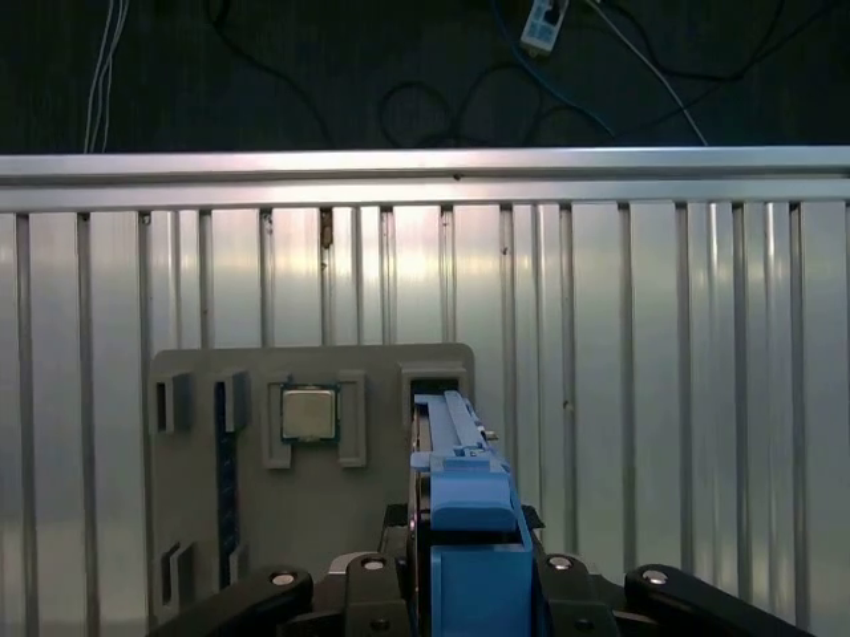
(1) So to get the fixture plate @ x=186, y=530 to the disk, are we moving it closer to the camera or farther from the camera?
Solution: Closer
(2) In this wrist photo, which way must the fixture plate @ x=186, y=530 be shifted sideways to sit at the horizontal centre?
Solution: Right
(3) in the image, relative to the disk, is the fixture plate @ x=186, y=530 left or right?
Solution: Left
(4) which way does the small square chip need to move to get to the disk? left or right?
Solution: Right
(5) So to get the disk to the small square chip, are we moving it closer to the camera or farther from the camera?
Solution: Farther
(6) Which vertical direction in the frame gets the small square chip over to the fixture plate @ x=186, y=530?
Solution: Down
